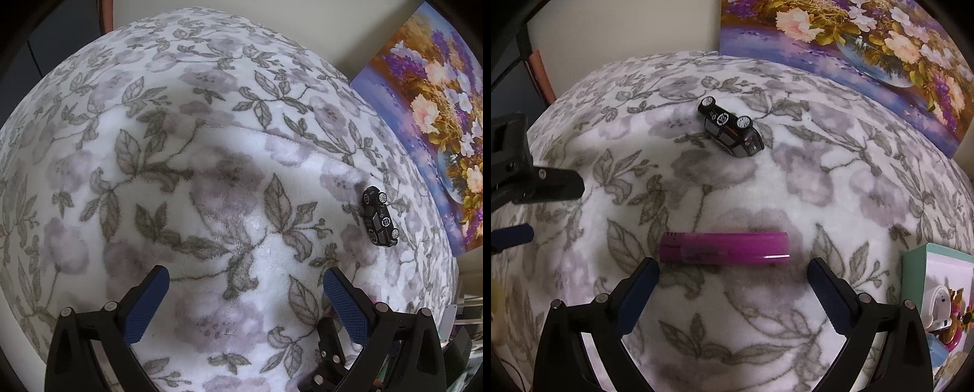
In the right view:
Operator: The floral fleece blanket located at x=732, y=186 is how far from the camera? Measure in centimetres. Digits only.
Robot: 13.8
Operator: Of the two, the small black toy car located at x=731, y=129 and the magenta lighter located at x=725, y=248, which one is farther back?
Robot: small black toy car
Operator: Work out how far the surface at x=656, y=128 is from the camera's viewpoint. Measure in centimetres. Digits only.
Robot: 17.2
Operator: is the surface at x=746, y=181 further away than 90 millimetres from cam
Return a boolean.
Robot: True
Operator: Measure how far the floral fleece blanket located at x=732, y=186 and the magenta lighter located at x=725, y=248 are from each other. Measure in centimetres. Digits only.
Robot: 5.0
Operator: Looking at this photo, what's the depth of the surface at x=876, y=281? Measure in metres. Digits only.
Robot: 0.101
